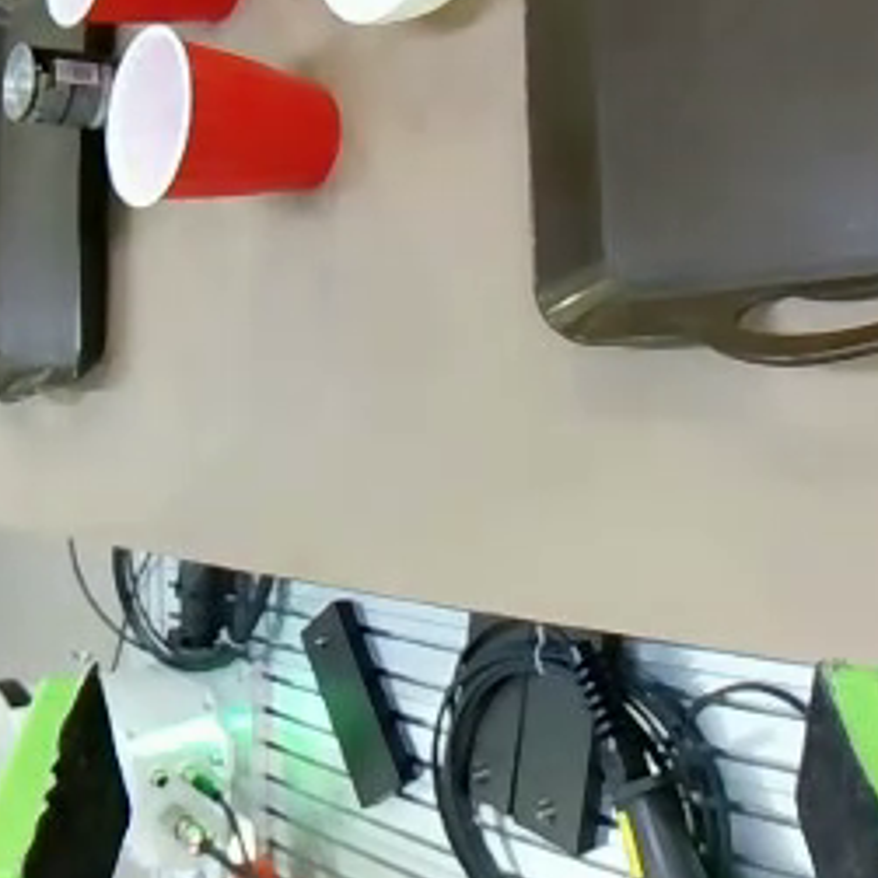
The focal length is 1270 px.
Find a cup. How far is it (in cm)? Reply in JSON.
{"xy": [204, 120], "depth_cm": 64.0}
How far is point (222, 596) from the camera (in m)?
1.063
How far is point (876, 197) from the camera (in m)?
0.439
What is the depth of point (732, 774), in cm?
66.6
